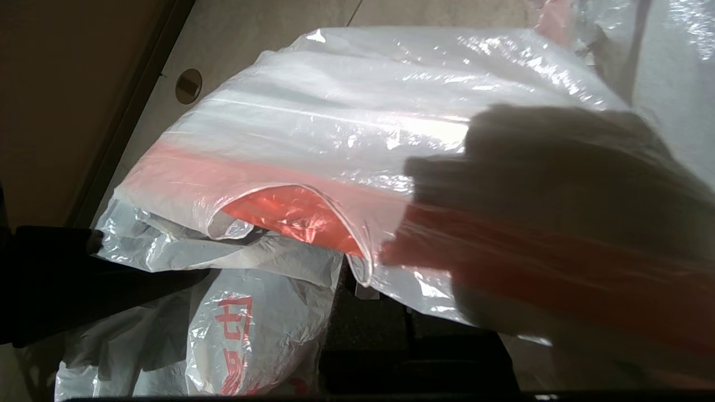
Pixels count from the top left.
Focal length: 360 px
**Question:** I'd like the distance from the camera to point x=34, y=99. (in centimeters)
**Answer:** Somewhere near 49.1 cm.

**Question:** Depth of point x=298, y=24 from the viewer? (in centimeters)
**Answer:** Roughly 48.5 cm.

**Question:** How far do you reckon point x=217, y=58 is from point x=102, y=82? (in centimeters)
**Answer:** Close to 17.8 cm.

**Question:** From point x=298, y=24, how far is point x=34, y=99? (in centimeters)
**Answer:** The distance is about 37.7 cm.

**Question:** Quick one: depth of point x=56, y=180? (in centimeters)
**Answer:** 55.6 cm.

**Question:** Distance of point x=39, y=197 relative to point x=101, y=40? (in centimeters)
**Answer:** Around 25.7 cm.

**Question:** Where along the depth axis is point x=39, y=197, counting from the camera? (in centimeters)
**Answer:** The depth is 54.6 cm.

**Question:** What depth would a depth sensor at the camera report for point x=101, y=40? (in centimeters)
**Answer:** Estimated at 52.3 cm.

